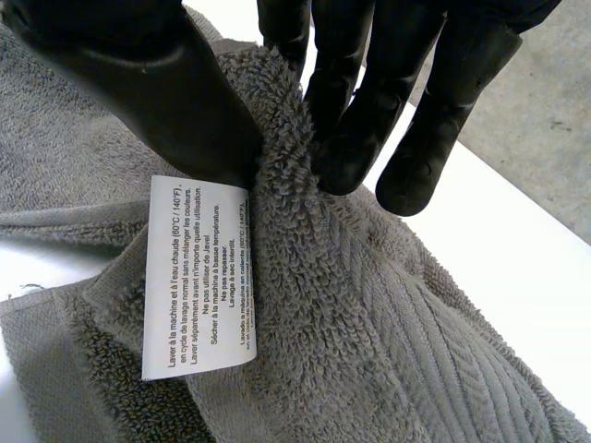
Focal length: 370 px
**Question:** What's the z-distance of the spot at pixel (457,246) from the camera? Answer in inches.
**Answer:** ~16.4 in.

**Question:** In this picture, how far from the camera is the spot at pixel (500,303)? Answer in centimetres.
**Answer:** ~39.3 cm.

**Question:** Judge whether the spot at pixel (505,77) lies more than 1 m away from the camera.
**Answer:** No.

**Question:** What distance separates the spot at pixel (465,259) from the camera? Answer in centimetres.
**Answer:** ~40.9 cm.

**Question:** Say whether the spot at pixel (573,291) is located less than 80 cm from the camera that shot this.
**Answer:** Yes.

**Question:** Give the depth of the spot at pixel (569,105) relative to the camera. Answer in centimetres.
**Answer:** ~52.8 cm.

